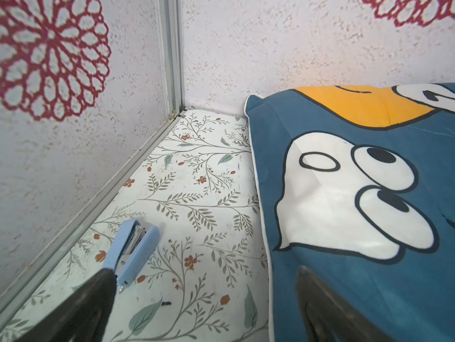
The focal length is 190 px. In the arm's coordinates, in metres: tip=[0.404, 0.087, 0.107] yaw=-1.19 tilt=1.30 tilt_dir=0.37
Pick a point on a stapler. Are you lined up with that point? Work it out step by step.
Stapler: pixel (136, 240)
Where the gripper would land if lowered vertically: (213, 326)
Error right in the image ≈ -0.082 m
Error up in the image ≈ 0.065 m
Image right, in the arm's axes = (cos(yaw), sin(yaw)) = (cos(-1.19), sin(-1.19)) = (0.372, -0.928)
Image up, in the arm's axes = (-sin(yaw), cos(yaw)) = (0.928, 0.372)
Move = error right × image right + error up × image up = -0.082 × (0.372, -0.928) + 0.065 × (0.928, 0.372) = (0.030, 0.100) m
Goal = tip + move = (0.404, 0.087) + (0.030, 0.100) = (0.434, 0.187) m
Length of the move = √(0.030² + 0.100²) = 0.104 m
Lined up (within 0.02 m)? 0.104 ≥ 0.02, so no
